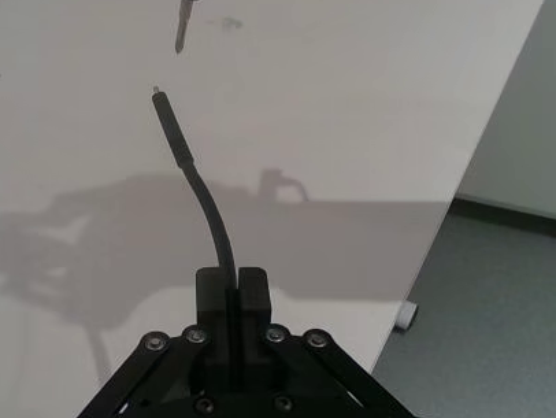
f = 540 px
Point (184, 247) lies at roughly 0.312 m from the camera.
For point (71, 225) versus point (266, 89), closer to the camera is point (71, 225).
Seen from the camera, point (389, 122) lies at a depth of 0.416 m.
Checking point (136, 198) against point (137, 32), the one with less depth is point (136, 198).
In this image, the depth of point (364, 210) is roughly 0.349 m.
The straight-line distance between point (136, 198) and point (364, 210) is 0.145 m.
